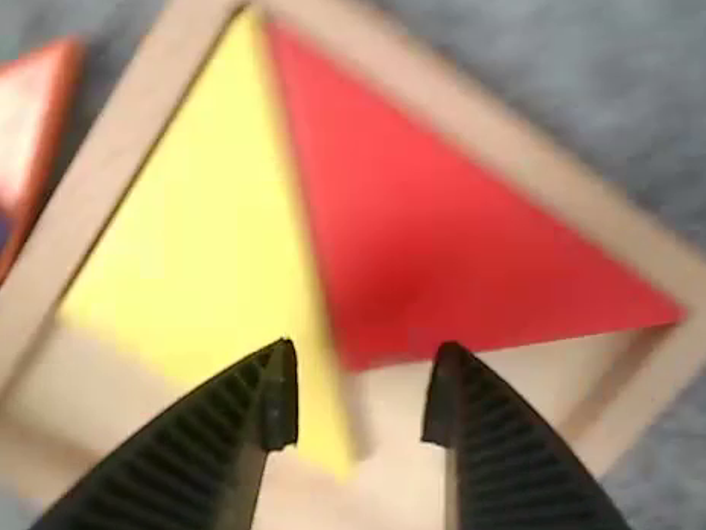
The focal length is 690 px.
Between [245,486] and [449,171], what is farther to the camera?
[449,171]

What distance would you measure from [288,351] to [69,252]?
0.053m

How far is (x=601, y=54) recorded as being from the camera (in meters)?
0.134

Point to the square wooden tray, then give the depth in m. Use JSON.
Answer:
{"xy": [700, 302], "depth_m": 0.144}

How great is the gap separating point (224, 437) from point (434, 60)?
0.256 ft

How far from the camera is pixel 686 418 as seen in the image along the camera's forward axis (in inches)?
6.21

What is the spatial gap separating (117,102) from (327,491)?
95mm

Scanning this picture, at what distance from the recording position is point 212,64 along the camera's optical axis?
0.424 ft

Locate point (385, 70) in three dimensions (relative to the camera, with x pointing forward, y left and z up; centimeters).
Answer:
(13.1, -0.6, 3.7)

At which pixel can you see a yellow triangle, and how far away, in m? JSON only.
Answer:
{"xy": [200, 256], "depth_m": 0.141}

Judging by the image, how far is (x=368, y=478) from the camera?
157 mm

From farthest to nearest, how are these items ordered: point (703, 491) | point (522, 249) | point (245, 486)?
1. point (703, 491)
2. point (522, 249)
3. point (245, 486)

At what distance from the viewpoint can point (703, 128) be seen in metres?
0.139

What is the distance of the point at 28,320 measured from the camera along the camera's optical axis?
0.473 feet

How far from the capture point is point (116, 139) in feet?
0.434

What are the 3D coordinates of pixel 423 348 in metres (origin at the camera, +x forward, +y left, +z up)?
(0.150, -0.015, -0.018)

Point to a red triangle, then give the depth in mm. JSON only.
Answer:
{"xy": [426, 239], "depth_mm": 142}

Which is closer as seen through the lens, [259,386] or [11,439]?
[259,386]

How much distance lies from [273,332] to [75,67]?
0.066 metres

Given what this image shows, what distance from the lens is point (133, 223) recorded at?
13.9 centimetres
